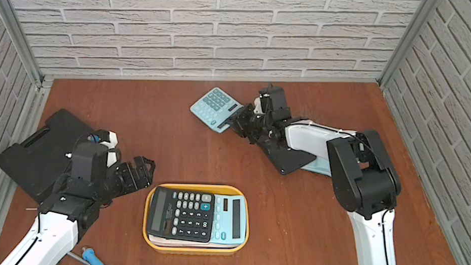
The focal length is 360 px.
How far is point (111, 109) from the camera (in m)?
1.142
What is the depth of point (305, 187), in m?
0.981
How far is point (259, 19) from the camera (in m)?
1.095
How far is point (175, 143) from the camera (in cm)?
107.4
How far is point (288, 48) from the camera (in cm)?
118.0
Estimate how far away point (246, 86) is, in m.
1.220
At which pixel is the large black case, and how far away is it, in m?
(34, 162), 0.965 m
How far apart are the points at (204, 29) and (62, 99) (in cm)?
51.2
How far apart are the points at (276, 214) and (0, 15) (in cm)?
94.1
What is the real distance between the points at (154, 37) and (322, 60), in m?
0.564
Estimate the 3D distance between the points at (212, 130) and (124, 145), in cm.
26.2
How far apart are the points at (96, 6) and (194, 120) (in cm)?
44.2
